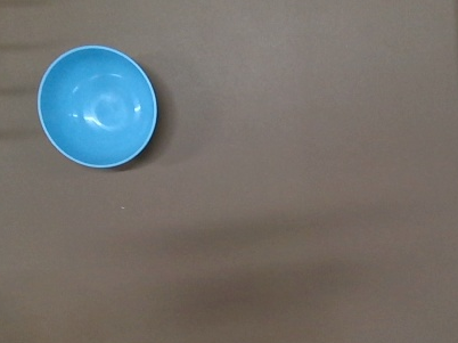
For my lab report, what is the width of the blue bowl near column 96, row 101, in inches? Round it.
5 in wide.

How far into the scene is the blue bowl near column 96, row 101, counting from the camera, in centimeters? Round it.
Approximately 54 cm.

